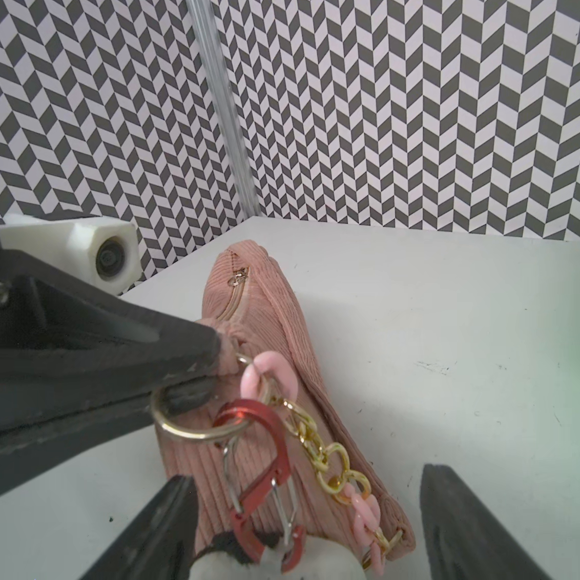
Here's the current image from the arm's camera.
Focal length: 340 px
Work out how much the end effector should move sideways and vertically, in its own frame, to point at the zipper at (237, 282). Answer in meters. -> 0.035 meters left; 0.030 meters down.
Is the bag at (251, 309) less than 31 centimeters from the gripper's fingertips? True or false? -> True.
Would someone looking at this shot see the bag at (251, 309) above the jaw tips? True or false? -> True.
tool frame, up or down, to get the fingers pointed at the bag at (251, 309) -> Down.
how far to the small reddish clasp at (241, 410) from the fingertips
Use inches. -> 0.8 inches.
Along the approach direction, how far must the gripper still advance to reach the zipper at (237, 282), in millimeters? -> 178 millimeters.
